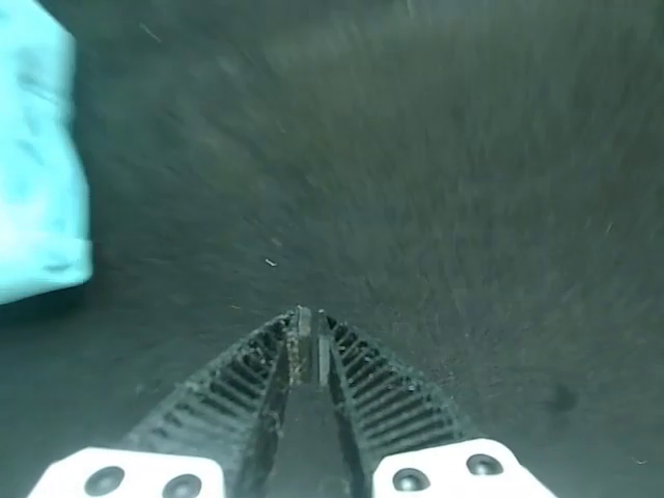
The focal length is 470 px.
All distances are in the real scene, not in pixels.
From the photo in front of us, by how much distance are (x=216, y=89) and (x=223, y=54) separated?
0.013 metres

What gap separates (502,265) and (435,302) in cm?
2.9

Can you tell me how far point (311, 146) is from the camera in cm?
17.4

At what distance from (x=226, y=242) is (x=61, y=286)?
0.057 metres

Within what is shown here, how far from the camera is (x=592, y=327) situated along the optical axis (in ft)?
0.591

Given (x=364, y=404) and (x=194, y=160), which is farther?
(x=194, y=160)

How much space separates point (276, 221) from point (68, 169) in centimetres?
7.3

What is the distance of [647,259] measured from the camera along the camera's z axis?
181 mm

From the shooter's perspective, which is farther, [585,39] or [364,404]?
[585,39]

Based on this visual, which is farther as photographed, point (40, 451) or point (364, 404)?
point (40, 451)

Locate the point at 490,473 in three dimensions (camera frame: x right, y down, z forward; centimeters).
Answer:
(2.4, 3.6, 7.6)

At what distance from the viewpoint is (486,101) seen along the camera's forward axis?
0.177 meters

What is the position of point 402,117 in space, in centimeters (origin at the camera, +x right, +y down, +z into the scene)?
(2.2, -4.9, 17.6)

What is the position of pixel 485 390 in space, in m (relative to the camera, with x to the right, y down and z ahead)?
(0.054, 0.054, 0.179)

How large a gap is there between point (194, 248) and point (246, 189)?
0.029 meters

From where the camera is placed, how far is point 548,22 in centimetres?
17.8

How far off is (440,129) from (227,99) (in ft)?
0.262

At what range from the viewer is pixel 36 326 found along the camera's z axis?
17.2 cm

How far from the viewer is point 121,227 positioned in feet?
0.563

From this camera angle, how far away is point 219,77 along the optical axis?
0.172m

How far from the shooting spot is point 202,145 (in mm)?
172
